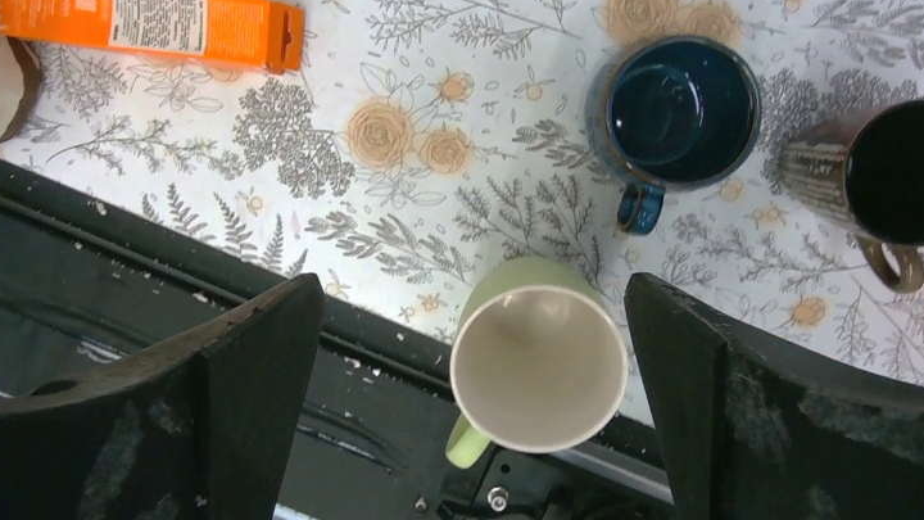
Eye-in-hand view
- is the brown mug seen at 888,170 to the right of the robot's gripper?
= Yes.
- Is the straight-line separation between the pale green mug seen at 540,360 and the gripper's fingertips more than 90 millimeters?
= Yes.
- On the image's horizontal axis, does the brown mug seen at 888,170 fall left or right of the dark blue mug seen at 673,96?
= right
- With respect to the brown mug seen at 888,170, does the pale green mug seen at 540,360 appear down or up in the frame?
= down
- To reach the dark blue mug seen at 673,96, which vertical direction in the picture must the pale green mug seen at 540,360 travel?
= up
